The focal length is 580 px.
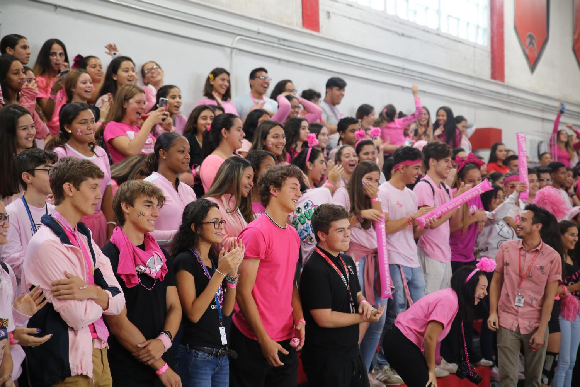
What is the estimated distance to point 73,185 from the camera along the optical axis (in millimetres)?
2734

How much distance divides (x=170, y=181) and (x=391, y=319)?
7.34 ft

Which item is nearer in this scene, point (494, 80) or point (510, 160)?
point (510, 160)

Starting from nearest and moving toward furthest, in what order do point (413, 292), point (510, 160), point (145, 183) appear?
1. point (145, 183)
2. point (413, 292)
3. point (510, 160)

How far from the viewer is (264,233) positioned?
3.46 m

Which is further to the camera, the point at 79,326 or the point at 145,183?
the point at 145,183

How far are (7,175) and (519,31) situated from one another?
13113 millimetres

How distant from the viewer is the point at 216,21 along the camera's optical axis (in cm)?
784

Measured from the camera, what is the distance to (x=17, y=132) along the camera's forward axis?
3615mm

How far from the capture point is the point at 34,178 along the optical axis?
10.6 ft

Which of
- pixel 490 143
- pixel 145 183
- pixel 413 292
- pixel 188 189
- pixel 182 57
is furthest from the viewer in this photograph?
pixel 490 143

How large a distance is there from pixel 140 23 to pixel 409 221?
4.15m

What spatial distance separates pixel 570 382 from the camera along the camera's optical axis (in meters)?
5.77

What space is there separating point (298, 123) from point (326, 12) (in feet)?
15.7

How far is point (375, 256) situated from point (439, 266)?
2.96 ft

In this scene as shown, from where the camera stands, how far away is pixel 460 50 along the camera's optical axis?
12.6 meters

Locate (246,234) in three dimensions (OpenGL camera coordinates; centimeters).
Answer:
(-26, -24, -347)

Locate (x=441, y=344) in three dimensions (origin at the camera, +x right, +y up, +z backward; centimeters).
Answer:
(142, -142, -548)

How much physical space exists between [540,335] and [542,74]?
11382 mm

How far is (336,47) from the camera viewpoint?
9789 millimetres

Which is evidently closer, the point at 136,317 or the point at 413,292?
the point at 136,317

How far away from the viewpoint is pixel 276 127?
192 inches

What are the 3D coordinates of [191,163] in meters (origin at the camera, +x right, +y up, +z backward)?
(-0.85, 0.26, -5.05)
